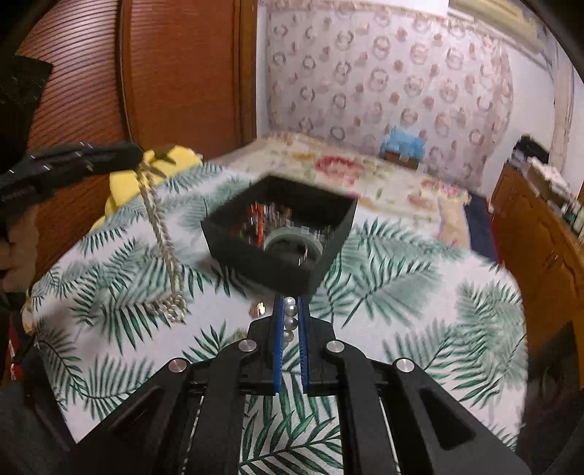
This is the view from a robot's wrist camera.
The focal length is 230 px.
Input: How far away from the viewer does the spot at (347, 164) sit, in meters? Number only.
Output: 1.161
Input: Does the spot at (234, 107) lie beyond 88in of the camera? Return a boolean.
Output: False
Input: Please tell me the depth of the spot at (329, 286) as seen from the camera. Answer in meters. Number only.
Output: 0.231
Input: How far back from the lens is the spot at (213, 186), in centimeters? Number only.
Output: 38.5
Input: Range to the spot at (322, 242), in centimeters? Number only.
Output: 27.6
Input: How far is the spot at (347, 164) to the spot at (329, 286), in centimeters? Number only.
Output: 108.9
